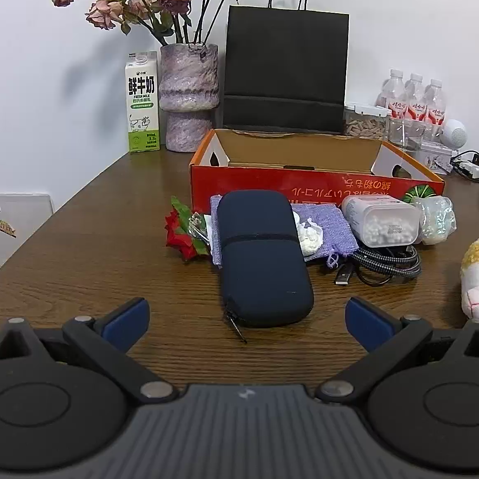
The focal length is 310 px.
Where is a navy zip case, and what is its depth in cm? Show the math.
Position in the image: (263, 257)
Endpoints: (221, 264), (301, 251)
Size in the image = √((301 − 221)² + (264 − 251)²) = 81 px
Real size ≈ 7.0 cm
Distance from the camera = focal length × real size / size in the image = 310 × 7.0 / 81 = 26.8 cm
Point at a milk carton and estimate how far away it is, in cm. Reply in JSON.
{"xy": [143, 105], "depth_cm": 63.5}
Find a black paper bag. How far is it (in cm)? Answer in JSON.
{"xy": [286, 71], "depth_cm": 58.7}
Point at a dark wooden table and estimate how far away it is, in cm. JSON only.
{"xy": [94, 237], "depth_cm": 34.5}
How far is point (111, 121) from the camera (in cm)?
74.8
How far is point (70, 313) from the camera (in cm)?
23.0
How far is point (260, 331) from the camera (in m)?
0.230
